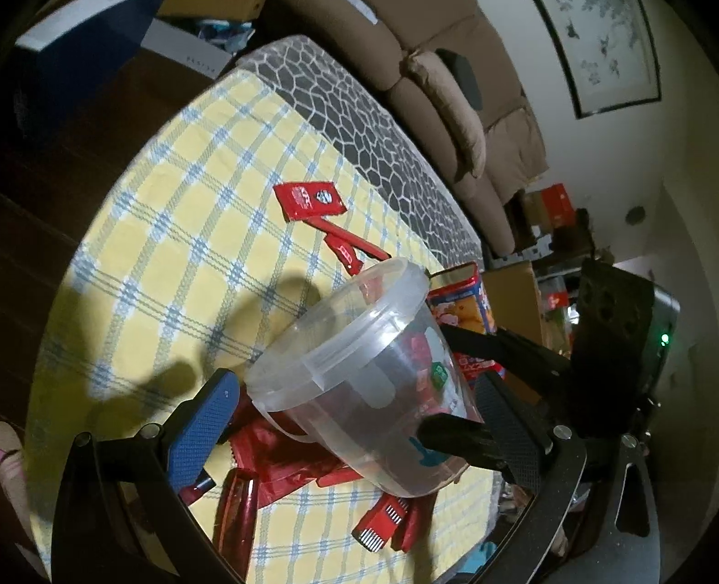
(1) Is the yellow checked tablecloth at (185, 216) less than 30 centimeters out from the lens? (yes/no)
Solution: Yes
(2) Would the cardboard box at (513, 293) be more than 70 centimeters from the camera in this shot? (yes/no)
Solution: No
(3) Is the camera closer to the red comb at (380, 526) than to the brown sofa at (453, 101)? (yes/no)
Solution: Yes
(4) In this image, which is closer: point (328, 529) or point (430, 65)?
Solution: Point (328, 529)
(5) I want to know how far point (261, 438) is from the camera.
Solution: 13.7 centimeters
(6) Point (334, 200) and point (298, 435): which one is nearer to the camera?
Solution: Point (298, 435)
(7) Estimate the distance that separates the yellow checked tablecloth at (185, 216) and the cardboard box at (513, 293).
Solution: 45.2 centimeters
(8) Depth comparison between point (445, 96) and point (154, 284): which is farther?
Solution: Point (445, 96)
